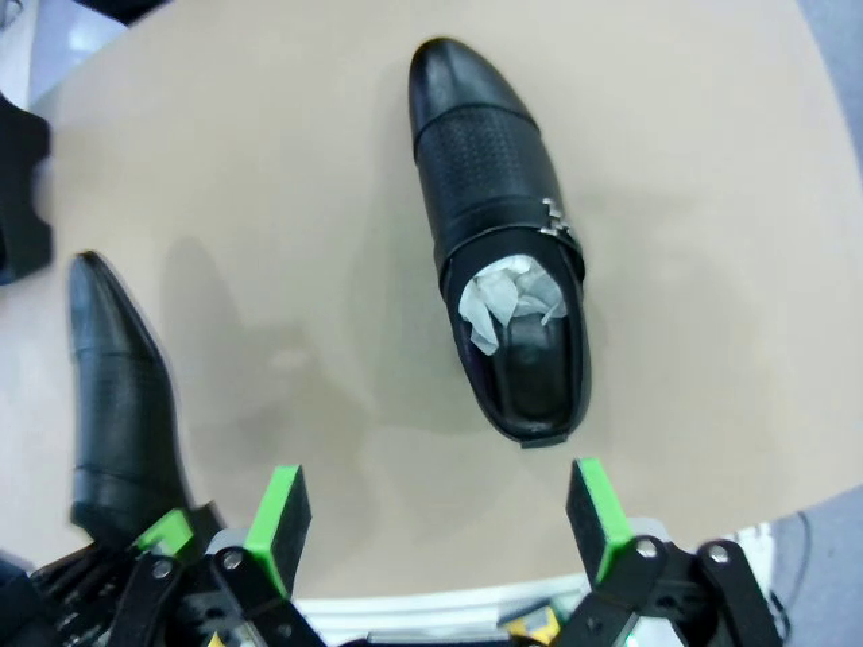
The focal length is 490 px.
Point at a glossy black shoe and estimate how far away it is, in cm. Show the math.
Location: (483, 162)
Edge pixels: (435, 256), (566, 223)
Size in the image = sqrt((566 - 435)**2 + (256 - 223)**2) = 135 px
Real size ~ 7.4 cm
Distance = focal length * real size / size in the image = 490 * 7.4 / 135 = 26.9 cm
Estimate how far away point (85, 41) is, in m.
1.327
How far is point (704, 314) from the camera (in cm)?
31.6
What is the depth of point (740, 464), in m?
0.325
